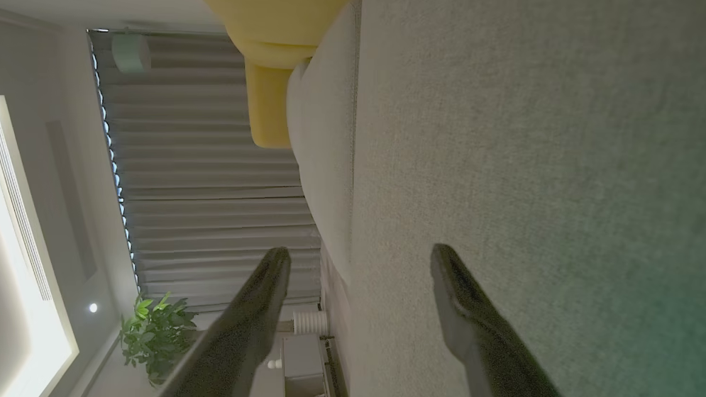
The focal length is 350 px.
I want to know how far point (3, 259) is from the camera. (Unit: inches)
Somewhere near 94.8 inches.
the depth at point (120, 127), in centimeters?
That's 341.9 centimeters.
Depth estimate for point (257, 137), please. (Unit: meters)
The camera is 2.941 meters from point (257, 137).
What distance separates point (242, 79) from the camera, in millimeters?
3506 millimeters.
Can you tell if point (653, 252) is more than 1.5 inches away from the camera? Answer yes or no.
Yes
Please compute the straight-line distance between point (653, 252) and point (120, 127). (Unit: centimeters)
Roughly 411.6 centimeters in a straight line.
